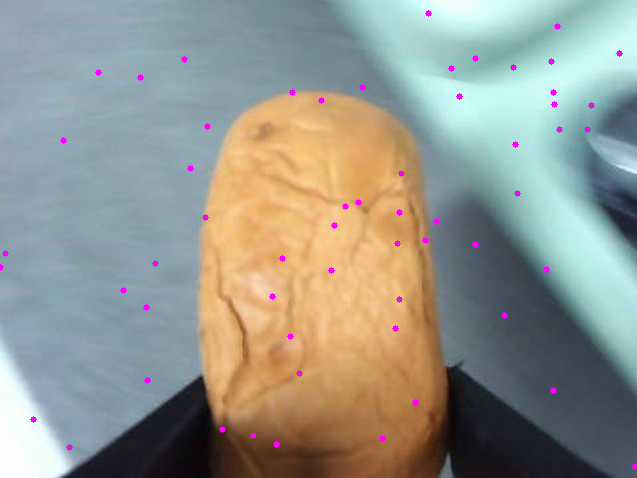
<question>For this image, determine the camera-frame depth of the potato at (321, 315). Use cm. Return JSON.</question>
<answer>{"value_cm": 9.7}</answer>
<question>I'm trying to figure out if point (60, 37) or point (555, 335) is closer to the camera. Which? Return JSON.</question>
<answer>{"value": "point (555, 335)"}</answer>
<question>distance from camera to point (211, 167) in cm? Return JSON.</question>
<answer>{"value_cm": 27.3}</answer>
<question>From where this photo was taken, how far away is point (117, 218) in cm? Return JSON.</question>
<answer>{"value_cm": 27.5}</answer>
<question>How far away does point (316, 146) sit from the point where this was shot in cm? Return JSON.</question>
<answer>{"value_cm": 10.8}</answer>
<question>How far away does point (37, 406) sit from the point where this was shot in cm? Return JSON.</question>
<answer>{"value_cm": 26.6}</answer>
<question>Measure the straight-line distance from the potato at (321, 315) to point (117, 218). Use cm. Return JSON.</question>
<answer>{"value_cm": 20.1}</answer>
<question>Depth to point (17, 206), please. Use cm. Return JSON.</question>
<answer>{"value_cm": 28.2}</answer>
